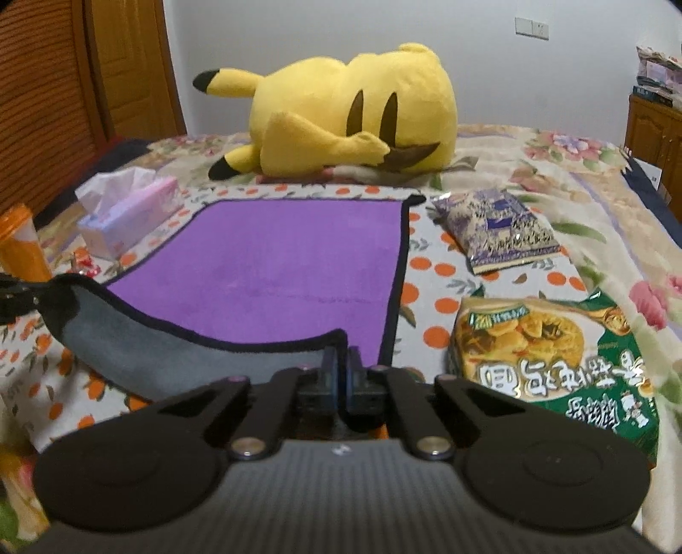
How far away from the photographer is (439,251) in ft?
1.012

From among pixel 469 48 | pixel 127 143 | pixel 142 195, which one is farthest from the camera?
pixel 469 48

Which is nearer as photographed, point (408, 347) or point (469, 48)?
point (408, 347)

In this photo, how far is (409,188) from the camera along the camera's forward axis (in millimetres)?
505

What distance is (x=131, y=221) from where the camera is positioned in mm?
366

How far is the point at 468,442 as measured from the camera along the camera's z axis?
2.41 inches

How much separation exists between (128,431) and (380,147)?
47.7cm

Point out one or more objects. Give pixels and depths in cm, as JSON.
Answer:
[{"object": "purple snack bag", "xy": [495, 230], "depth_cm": 28.6}, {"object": "green noodle packet", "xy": [550, 358], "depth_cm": 15.0}]

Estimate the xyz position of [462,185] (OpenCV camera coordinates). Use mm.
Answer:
(198, -158, 481)

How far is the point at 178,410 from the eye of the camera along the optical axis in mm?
68

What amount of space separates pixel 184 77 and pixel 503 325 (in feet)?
7.019

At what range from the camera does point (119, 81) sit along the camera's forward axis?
1.098m

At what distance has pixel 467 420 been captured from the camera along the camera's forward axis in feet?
0.211

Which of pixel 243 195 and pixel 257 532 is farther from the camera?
pixel 243 195

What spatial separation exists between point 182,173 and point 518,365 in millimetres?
788

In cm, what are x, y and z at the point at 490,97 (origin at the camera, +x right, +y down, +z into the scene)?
(71.3, -88.3, 121.3)

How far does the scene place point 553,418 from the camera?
0.057m

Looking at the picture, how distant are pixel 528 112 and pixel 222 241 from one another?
5.099 ft
